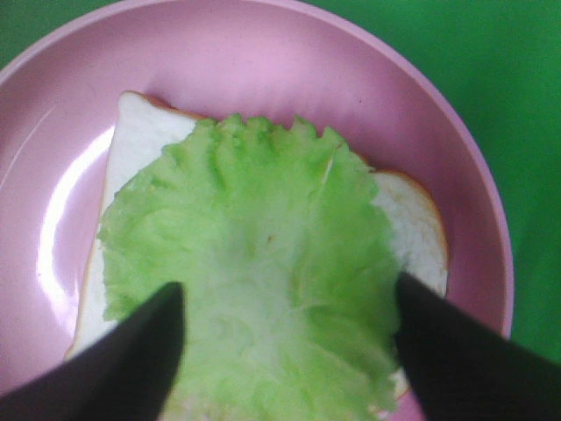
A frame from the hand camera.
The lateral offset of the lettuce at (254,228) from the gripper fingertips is 0.8 cm left.
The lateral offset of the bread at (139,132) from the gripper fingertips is 4.9 cm left.
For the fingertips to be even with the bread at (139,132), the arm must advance 5.3 cm.
